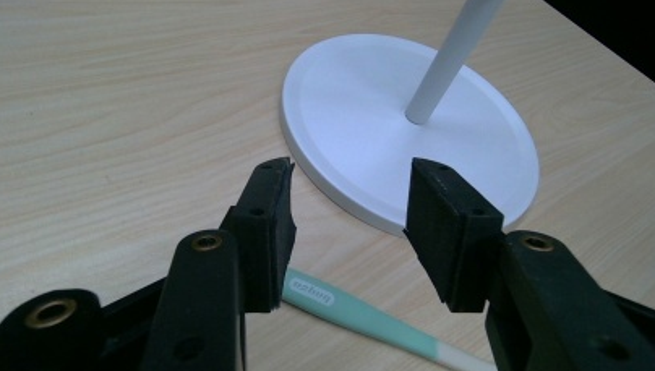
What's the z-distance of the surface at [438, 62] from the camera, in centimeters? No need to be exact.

23 centimeters

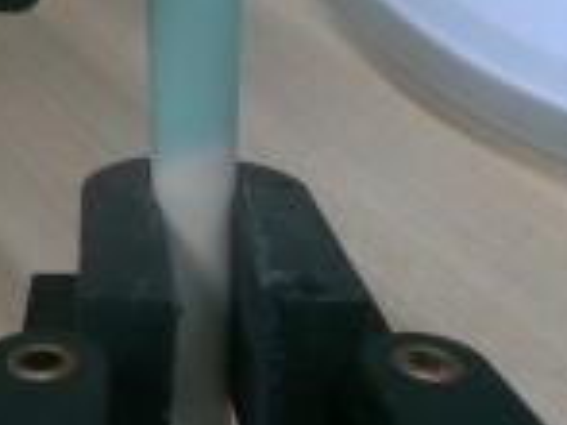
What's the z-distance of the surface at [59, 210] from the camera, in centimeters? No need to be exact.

16 centimeters

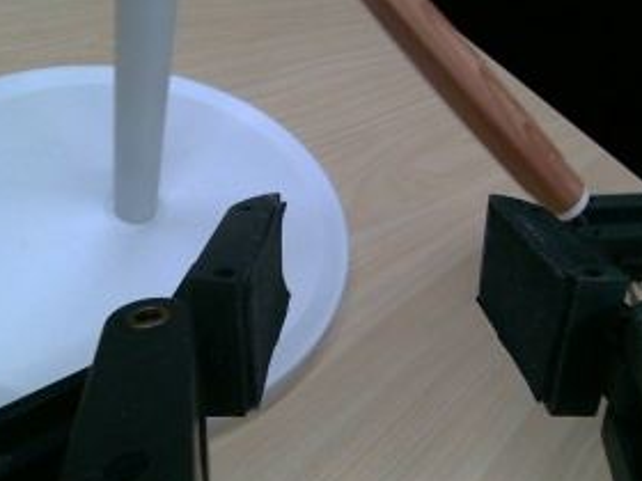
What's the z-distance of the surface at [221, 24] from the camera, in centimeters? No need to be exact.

37 centimeters

